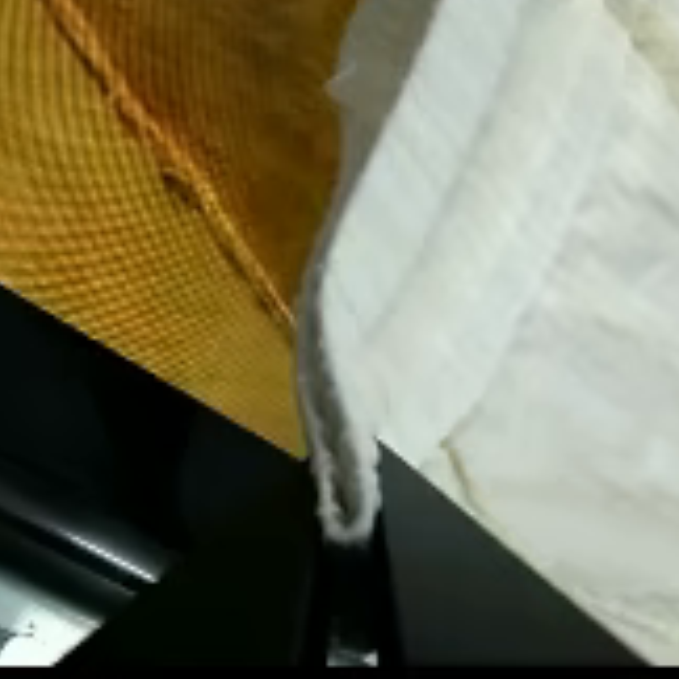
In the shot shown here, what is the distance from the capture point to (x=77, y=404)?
0.866ft

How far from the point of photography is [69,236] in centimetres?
25.4

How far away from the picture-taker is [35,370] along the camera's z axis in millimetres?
260

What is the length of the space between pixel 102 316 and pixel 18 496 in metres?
0.05

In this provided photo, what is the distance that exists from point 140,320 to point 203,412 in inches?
1.19

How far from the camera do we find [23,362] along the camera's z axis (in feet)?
0.85

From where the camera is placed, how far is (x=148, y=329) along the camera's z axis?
10.33 inches

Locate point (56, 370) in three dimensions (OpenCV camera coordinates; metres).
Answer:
(-0.074, 0.008, 0.261)

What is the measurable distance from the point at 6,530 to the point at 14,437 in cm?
2.6

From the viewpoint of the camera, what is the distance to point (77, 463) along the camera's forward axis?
0.27 meters

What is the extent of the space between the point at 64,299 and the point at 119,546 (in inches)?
2.74

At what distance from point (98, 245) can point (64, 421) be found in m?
0.05

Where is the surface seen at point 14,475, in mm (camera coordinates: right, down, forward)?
(-86, 36, 265)

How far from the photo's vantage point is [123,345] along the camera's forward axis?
26.2 cm

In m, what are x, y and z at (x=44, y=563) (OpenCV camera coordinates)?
(-0.080, 0.061, 0.271)

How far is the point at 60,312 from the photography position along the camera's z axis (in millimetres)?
258

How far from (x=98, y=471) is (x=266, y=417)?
0.154 feet

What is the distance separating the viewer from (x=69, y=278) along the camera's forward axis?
0.840ft
